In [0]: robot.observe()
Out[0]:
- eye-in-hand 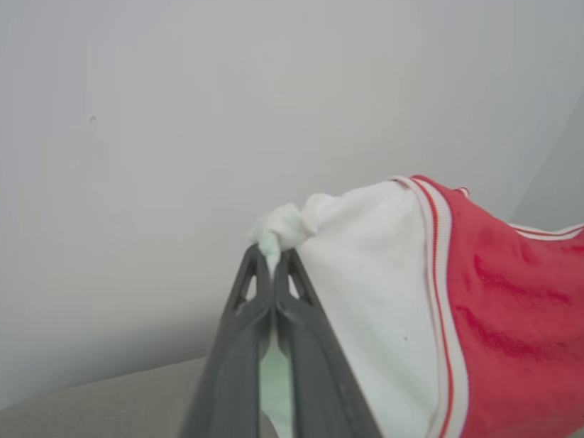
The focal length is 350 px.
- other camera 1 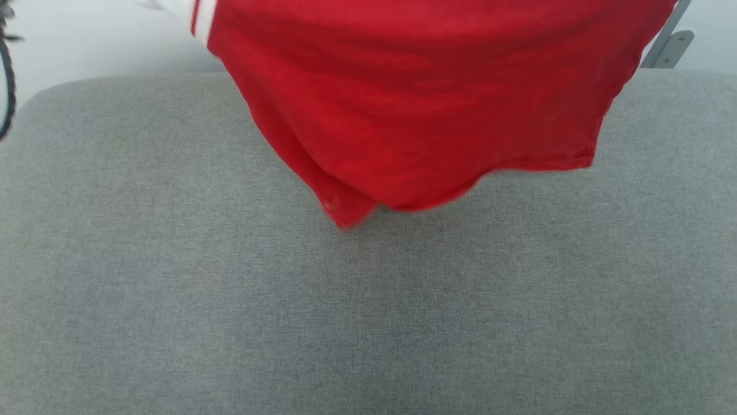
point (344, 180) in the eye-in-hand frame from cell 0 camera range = 518 millimetres.
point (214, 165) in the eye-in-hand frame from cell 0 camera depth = 437 millimetres.
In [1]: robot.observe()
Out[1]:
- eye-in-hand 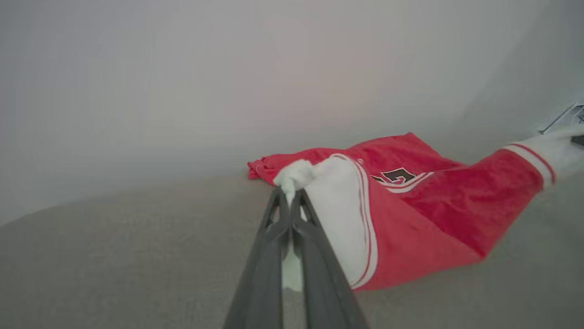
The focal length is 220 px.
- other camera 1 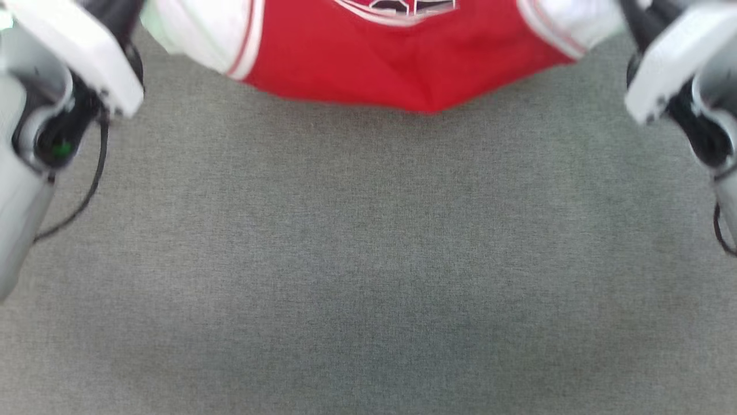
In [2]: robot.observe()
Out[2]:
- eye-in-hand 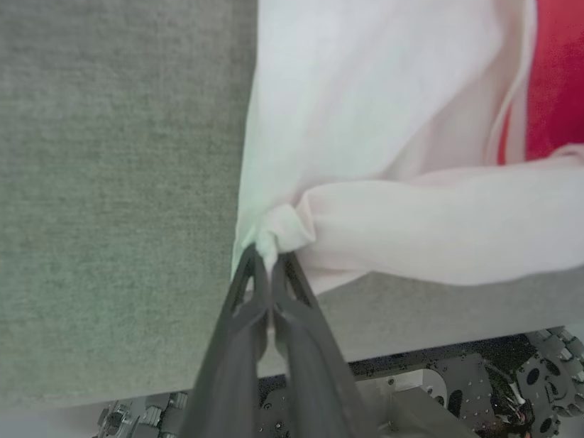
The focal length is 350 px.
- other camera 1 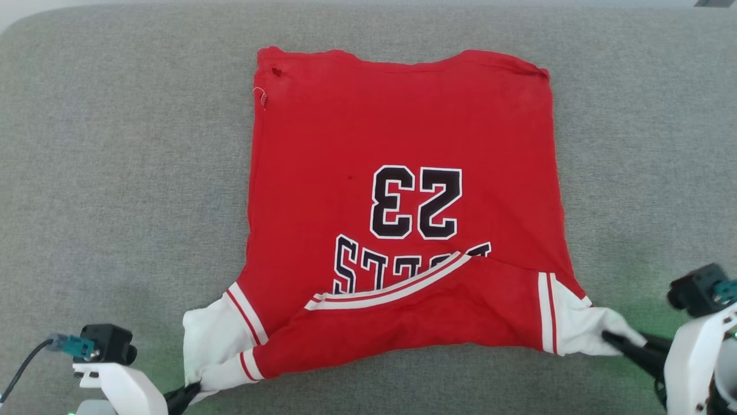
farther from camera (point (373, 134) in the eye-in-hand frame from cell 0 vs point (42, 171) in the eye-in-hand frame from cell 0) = Point (373, 134) in the eye-in-hand frame from cell 0.
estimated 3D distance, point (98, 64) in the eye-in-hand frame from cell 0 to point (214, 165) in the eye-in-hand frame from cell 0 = 169 millimetres.
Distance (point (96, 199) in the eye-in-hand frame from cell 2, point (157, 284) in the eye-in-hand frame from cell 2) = 29 millimetres.
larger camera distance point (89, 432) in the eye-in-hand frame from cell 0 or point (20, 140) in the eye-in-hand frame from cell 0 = Point (89, 432) in the eye-in-hand frame from cell 0.
